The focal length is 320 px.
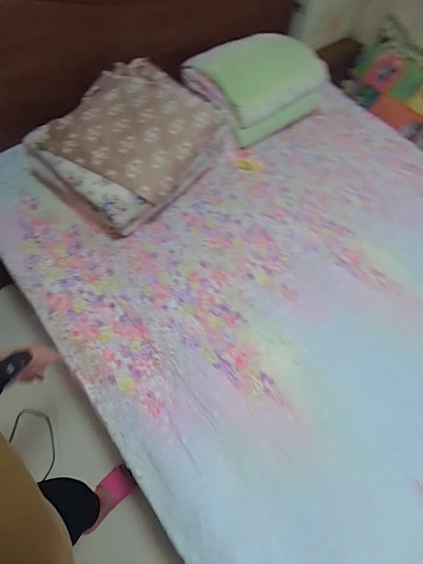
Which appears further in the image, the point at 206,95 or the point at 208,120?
the point at 206,95

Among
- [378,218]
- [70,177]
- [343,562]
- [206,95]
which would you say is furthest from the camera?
[206,95]

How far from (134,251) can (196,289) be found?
266 mm

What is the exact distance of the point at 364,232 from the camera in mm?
1262

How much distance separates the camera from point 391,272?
119.6cm

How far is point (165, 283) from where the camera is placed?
1100 mm

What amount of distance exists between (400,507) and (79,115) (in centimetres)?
151.7

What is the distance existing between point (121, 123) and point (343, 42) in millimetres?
1619

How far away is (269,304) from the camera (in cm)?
110.6

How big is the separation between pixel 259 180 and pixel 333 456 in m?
1.043

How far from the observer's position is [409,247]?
4.093 ft

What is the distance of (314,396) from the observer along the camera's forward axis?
94.4 centimetres

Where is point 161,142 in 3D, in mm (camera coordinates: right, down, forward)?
(-168, -471, 1077)

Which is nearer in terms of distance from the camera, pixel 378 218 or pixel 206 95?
pixel 378 218

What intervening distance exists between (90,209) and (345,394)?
1.031 meters

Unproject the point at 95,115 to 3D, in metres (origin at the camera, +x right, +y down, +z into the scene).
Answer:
(-0.401, -0.577, 1.106)

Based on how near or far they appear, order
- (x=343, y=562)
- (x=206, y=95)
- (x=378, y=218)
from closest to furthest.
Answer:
(x=343, y=562) → (x=378, y=218) → (x=206, y=95)

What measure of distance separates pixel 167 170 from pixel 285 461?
3.087 feet

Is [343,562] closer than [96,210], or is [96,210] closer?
[343,562]

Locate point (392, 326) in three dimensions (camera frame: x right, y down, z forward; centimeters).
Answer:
(63.0, 15.4, 110.8)

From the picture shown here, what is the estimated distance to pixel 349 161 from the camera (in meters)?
1.469

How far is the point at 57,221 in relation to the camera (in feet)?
3.843

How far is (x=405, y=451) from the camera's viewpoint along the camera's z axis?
88.5 cm
